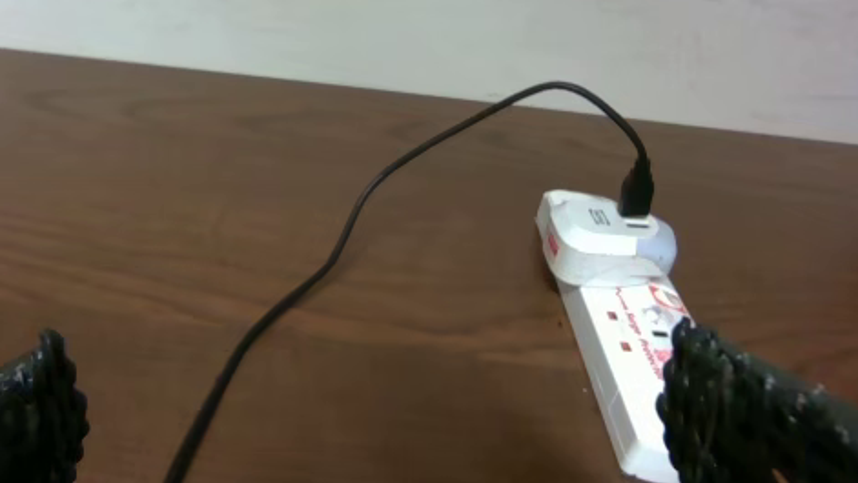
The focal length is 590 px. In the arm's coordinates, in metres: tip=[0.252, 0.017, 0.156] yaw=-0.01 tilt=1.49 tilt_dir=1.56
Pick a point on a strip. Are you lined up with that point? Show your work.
Strip: at (627, 334)
Spot straight below the gripper: below the image
Error right in the image ≈ 0.147 m
Error up in the image ≈ 0.165 m
Image right, in the arm's axes = (cos(yaw), sin(yaw)) = (cos(-0.01), sin(-0.01)) = (1.000, -0.010)
Image up, in the arm's axes = (-sin(yaw), cos(yaw)) = (0.010, 1.000)
Move = error right · image right + error up · image up = 0.147 · (1.000, -0.010) + 0.165 · (0.010, 1.000) = (0.149, 0.164) m
Goal = tip + move = (0.252, 0.017) + (0.149, 0.164) = (0.401, 0.181) m
Length of the move = √(0.149² + 0.164²) = 0.222 m
Lined up (within 0.02 m)? 0.222 ≥ 0.02, so no
